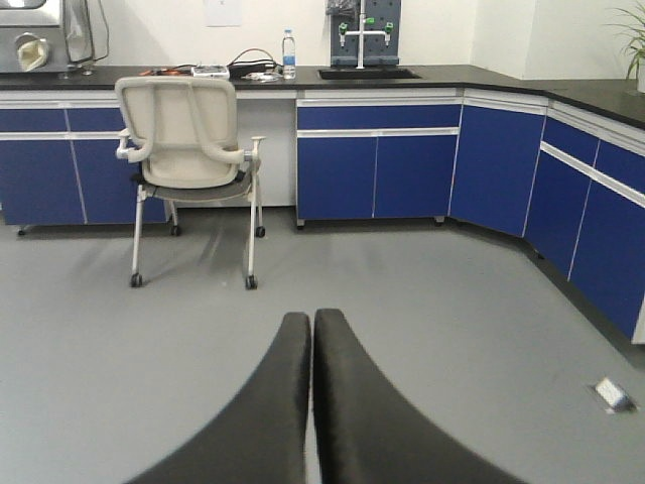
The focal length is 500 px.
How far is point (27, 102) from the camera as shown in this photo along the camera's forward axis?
7.245 feet

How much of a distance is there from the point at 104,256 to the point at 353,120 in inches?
51.98

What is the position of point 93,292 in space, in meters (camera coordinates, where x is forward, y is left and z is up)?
(2.011, 0.882, -0.302)

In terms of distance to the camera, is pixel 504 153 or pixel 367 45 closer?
pixel 504 153

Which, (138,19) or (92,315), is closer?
(92,315)

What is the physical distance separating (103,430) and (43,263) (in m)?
1.16

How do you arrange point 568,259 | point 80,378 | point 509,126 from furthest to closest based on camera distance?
point 509,126
point 568,259
point 80,378

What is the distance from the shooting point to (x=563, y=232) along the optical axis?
200.0cm

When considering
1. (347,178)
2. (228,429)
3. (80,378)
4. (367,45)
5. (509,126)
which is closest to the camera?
(228,429)

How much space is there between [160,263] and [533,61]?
1945mm

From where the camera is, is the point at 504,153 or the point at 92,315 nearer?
the point at 92,315

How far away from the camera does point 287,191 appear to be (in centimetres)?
281.7

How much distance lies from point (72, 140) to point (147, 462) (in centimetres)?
157.0

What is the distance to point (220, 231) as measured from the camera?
8.438 ft

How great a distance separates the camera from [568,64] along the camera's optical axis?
2.33 metres

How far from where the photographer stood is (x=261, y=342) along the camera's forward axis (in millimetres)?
1700

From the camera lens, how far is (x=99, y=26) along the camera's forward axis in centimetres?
269.2

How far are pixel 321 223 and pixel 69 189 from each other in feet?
4.12

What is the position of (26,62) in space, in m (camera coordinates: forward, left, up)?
(2.247, 1.282, 0.701)

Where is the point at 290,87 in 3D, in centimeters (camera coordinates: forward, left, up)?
(225.1, 9.7, 59.3)

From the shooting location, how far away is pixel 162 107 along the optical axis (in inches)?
70.14

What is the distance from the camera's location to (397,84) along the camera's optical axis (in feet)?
7.46

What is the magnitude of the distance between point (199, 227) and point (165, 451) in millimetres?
1468
